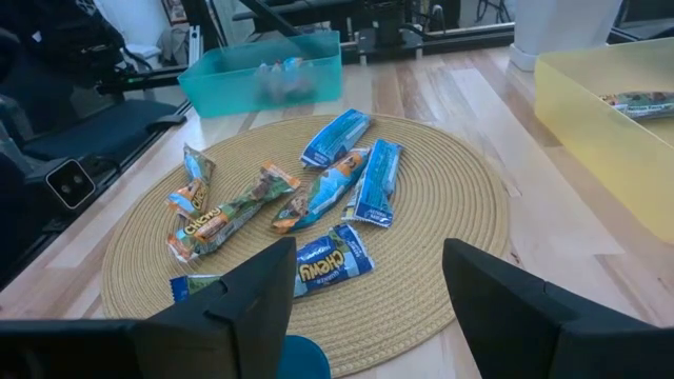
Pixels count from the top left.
### What depth does the camera see the spot at pixel 457,200 at?
11.7 inches or so.

### what is distance of the yellow tray at 600,126 to the camera
That's 11.4 inches.

### Please verify whether the lens is less than 5 inches from the spot at pixel 270,336. (Y/N)
Y

### what is distance of the spot at pixel 418,242 to the camera
Close to 10.3 inches.

### At what distance from the camera does the spot at pixel 551,85 appear?
I'd estimate 14.3 inches.

